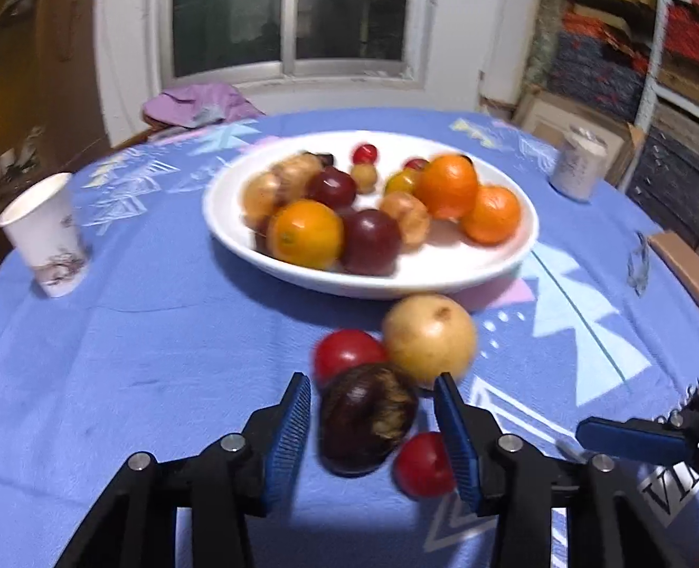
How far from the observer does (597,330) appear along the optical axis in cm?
17.6

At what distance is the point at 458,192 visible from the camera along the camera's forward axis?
0.19m

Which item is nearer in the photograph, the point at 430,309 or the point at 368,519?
the point at 368,519

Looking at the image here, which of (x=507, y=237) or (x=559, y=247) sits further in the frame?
(x=559, y=247)

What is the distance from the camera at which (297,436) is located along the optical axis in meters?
0.10

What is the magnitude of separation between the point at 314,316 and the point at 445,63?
1476 millimetres

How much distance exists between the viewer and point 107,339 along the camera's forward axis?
0.16 m

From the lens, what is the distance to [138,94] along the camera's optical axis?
0.94 meters

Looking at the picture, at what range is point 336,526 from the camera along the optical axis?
3.97 inches

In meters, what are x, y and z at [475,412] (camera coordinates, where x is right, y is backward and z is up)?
(0.038, -0.088, -0.039)

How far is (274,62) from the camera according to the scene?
1141mm

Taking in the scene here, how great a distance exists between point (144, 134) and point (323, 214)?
106.7cm

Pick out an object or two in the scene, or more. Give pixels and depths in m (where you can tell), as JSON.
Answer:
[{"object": "paper cup", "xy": [43, 235]}, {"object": "drink can", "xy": [577, 170], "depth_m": 0.312}, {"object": "wooden board", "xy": [698, 283]}, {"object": "yellow round fruit", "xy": [428, 338], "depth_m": 0.132}, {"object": "dark brown fruit", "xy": [366, 418], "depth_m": 0.104}, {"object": "white bowl", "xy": [512, 259], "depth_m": 0.168}]

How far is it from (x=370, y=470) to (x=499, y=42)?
1668 mm

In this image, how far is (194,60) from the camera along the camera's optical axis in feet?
3.44

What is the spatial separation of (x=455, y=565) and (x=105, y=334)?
228 mm

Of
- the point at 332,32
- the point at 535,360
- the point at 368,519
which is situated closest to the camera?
the point at 368,519

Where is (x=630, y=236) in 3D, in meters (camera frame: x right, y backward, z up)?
(0.333, -0.278, 0.064)
